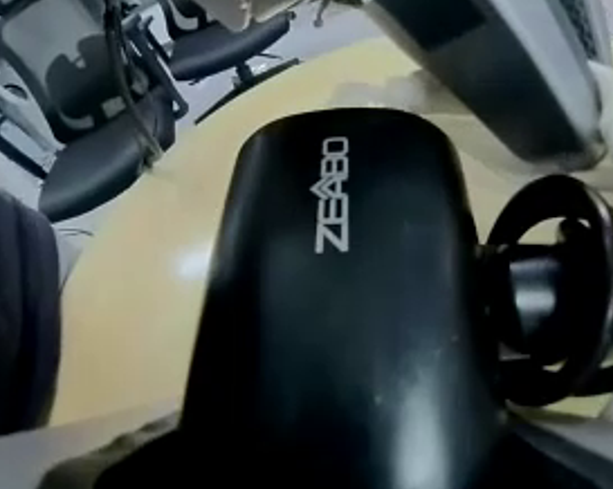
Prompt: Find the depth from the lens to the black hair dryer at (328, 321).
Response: Close to 9.5 cm.

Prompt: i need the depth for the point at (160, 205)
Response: Looks like 30.1 cm.

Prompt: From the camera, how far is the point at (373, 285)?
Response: Around 9.3 cm.

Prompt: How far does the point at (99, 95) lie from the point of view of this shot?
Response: That's 117.5 cm.

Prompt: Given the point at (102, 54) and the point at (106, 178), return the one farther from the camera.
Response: I think the point at (102, 54).

